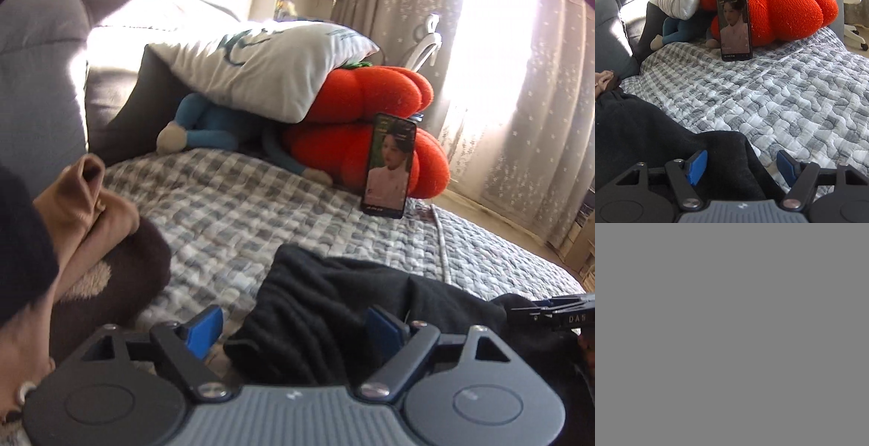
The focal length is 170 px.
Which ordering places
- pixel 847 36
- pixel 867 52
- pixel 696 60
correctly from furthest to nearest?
pixel 847 36 → pixel 867 52 → pixel 696 60

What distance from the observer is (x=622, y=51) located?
563 mm

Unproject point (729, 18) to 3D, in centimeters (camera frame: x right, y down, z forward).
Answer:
(-0.8, -19.7, 32.8)

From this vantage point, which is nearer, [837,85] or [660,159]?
[660,159]

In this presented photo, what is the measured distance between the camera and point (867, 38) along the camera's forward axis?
3.510ft

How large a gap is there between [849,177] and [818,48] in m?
0.306

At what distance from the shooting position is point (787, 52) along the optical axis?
0.343 m

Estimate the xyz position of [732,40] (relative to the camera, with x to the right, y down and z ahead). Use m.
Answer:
(0.000, -0.150, 0.347)

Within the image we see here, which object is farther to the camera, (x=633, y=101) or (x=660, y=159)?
(x=633, y=101)

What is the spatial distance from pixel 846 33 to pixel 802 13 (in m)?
1.110

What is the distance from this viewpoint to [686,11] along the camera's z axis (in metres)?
0.398

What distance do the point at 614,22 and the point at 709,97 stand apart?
2.034 feet

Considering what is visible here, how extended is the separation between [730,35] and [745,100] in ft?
0.602

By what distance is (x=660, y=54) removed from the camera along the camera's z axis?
0.530 metres

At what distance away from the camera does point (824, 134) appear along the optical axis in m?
0.166

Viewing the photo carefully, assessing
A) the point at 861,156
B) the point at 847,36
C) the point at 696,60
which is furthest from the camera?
the point at 847,36

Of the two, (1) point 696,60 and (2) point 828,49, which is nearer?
(2) point 828,49

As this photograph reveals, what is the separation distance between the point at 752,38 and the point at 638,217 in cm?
35.5

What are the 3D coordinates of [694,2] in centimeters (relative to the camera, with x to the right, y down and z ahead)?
(-10.6, -29.5, 39.3)

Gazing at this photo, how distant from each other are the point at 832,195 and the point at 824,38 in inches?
19.44

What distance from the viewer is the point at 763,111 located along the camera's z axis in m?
0.217

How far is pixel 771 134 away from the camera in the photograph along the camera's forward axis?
0.620 ft

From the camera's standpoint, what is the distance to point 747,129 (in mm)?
203
